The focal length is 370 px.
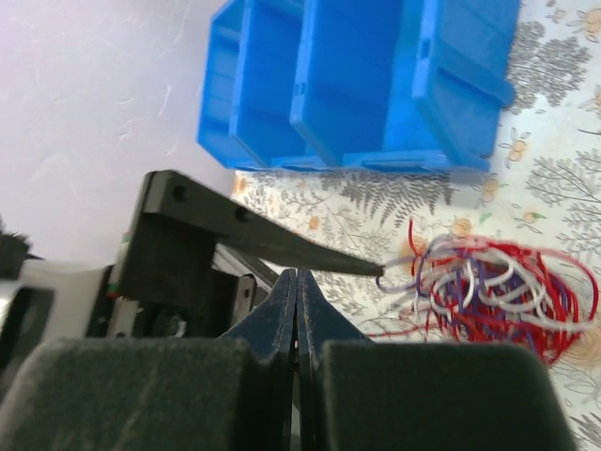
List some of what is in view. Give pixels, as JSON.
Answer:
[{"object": "cables", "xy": [498, 291]}]

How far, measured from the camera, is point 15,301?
12.8cm

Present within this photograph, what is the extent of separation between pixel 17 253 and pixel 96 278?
0.142ft

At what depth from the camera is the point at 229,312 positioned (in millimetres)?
227

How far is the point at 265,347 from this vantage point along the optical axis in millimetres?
73

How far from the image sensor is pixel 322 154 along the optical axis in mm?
383

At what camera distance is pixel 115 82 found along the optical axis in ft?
2.071

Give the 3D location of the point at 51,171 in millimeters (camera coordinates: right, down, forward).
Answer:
(-422, -98, 617)

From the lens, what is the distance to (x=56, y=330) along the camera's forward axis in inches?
5.94

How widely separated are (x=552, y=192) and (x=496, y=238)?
0.176ft

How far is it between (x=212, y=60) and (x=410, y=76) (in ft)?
1.151

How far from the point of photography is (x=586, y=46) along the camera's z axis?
259 mm

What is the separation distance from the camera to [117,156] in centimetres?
66.5

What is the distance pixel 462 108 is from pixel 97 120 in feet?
1.981

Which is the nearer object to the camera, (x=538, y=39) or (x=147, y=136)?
(x=538, y=39)

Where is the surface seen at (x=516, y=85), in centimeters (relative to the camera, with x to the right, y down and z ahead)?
(17.5, -11.7, 29.6)

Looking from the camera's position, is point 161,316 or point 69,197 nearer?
point 161,316

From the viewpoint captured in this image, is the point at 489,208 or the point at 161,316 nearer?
the point at 161,316
